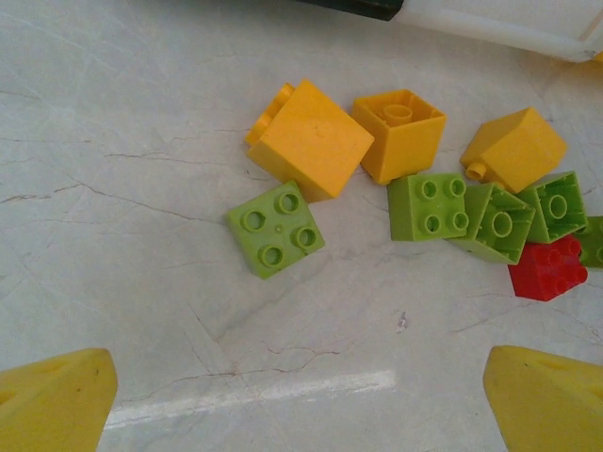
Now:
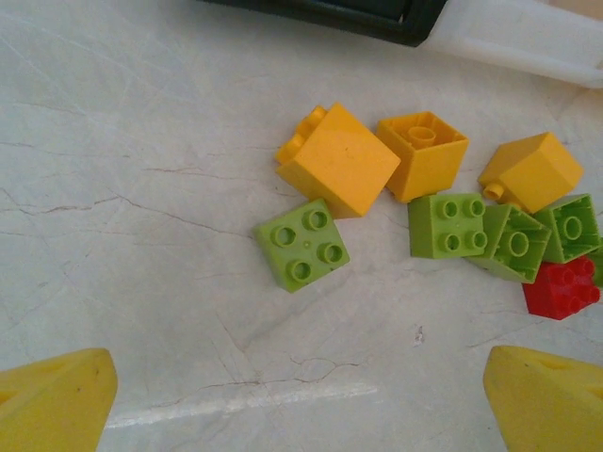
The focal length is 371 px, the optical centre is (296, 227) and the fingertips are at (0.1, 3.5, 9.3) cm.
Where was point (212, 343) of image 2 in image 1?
[184, 334]
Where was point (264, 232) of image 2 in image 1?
[233, 217]
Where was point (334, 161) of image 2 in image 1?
[303, 141]
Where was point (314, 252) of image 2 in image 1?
[286, 237]
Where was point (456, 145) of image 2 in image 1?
[433, 122]
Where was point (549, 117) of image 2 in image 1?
[534, 95]
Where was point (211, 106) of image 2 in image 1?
[176, 88]
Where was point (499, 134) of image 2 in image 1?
[481, 112]
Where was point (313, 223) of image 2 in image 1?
[284, 206]
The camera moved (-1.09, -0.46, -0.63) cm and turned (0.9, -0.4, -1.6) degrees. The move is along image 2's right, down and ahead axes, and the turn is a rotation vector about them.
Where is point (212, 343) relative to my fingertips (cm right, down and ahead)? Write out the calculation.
Match in image 1: (184, 334)
Lens distortion: small
With the camera's turn undone = (184, 334) rotated by (-0.9, 0.4, 1.6) degrees = (183, 337)
Parallax in x = 183 − 212 = -29 px
Pixels from centre = 183 − 296 = -113 px
Depth = (focal length × move right − pixels from centre × move ahead) ÷ parallax = (371 × (-1.09) − (-113) × (-0.63)) ÷ (-29) = (-404.39 − 71.19) ÷ (-29) = -475.58 ÷ (-29) = 16.4 cm
Right of the camera = (x − centre x) × depth ÷ focal length = (212 − 296) × 16.4 ÷ 371 = -3.7 cm
Down from the camera = (y − centre y) × depth ÷ focal length = (343 − 227) × 16.4 ÷ 371 = 5.1 cm
From the fingertips = (right, down, depth) − fingertips = (-3.7, 5.1, 16.4) − (0.1, 3.5, 9.3) = (-3.8, 1.6, 7.1) cm
If I closed now, would that point be between the fingertips? no
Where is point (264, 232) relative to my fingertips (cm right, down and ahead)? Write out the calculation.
Match in image 1: (233, 217)
Lens distortion: small
With the camera's turn undone = (233, 217) rotated by (-0.9, 0.4, 1.6) degrees = (236, 221)
Parallax in x = 236 − 264 = -28 px
Pixels from centre = 236 − 296 = -60 px
Depth = (focal length × move right − pixels from centre × move ahead) ÷ parallax = (371 × (-1.09) − (-60) × (-0.63)) ÷ (-28) = (-404.39 − 37.8) ÷ (-28) = -442.19 ÷ (-28) = 15.8 cm
Right of the camera = (x − centre x) × depth ÷ focal length = (264 − 296) × 15.8 ÷ 371 = -1.4 cm
Down from the camera = (y − centre y) × depth ÷ focal length = (232 − 227) × 15.8 ÷ 371 = 0.2 cm
From the fingertips = (right, down, depth) − fingertips = (-1.4, 0.2, 15.8) − (0.1, 3.5, 9.3) = (-1.5, -3.3, 6.5) cm
If I closed now, would that point be between the fingertips? no
